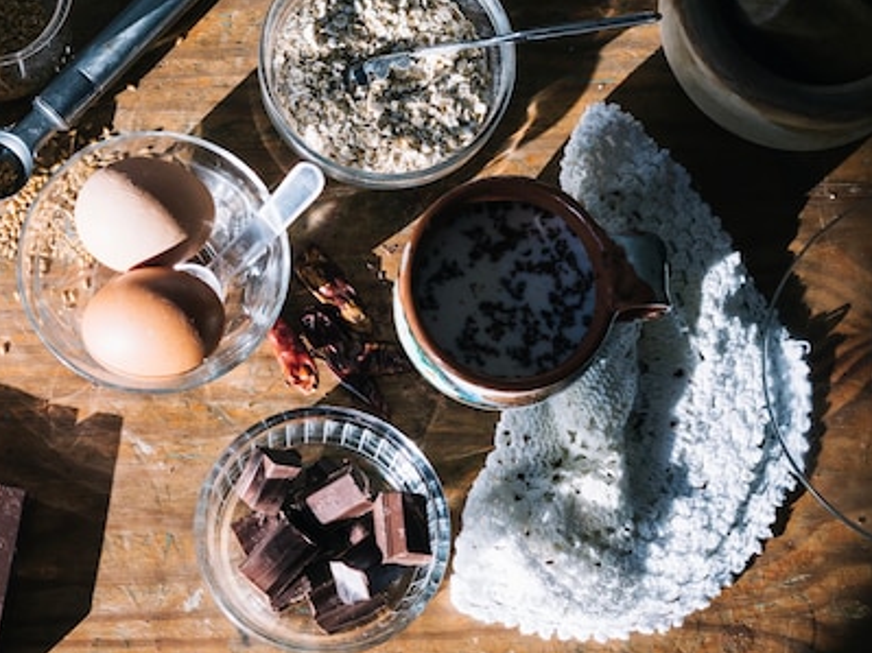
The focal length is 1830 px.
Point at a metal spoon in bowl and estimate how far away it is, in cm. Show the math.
Position in the image: (486, 42)
Edge pixels: (346, 70), (658, 14)
Size in pixels = √((658 − 346)² + (70 − 14)²) = 317 px
Actual size ≈ 12.9 cm
Distance = focal length × actual size ÷ size in pixels = 1830 × 12.9 ÷ 317 = 74.5 cm
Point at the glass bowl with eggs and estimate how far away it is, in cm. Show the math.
Position in the image: (149, 263)
Edge pixels: (86, 147), (213, 378)
Size in pixels = √((213 − 86)² + (378 − 147)²) = 264 px
Actual size ≈ 10.3 cm
Distance = focal length × actual size ÷ size in pixels = 1830 × 10.3 ÷ 264 = 71.4 cm
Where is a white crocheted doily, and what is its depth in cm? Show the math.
Position in the image: (639, 433)
Edge pixels: (582, 638), (700, 197)
Size in pixels = √((700 − 582)² + (638 − 197)²) = 457 px
Actual size ≈ 18.6 cm
Distance = focal length × actual size ÷ size in pixels = 1830 × 18.6 ÷ 457 = 74.5 cm
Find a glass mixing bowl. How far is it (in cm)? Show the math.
Position in the image: (84, 276)
Edge pixels: (18, 267), (287, 252)
Size in pixels = √((287 − 18)² + (267 − 252)²) = 269 px
Actual size ≈ 11.1 cm
Distance = focal length × actual size ÷ size in pixels = 1830 × 11.1 ÷ 269 = 75.5 cm
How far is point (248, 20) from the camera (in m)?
0.770
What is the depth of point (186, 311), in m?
0.697
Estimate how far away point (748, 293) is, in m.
0.754
